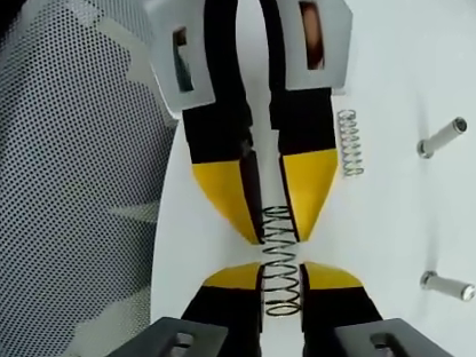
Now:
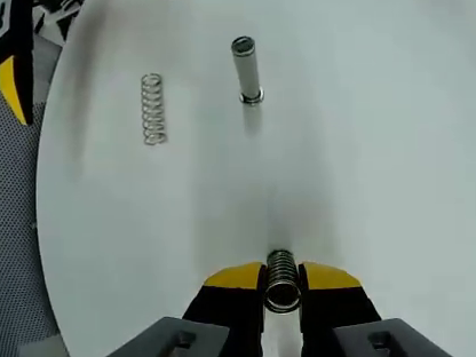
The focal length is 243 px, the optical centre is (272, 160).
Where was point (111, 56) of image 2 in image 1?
hidden
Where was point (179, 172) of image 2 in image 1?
[371, 205]
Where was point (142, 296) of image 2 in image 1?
hidden
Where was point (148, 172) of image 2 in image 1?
[342, 200]
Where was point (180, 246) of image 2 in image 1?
[361, 268]
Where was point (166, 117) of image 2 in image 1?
[361, 154]
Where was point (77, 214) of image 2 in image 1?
hidden
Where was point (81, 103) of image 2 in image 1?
[253, 111]
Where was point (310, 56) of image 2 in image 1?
hidden
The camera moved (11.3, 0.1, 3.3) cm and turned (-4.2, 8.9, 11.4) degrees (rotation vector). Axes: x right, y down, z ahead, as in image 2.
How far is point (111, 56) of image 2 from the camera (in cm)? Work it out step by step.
Same point in image 1: hidden, so can't triangulate
Depth by eye ≈ 17.2 cm
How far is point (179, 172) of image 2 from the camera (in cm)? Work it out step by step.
Same point in image 1: (371, 205)
Lens distortion: too large to triangulate
Depth by eye ≈ 15.1 cm
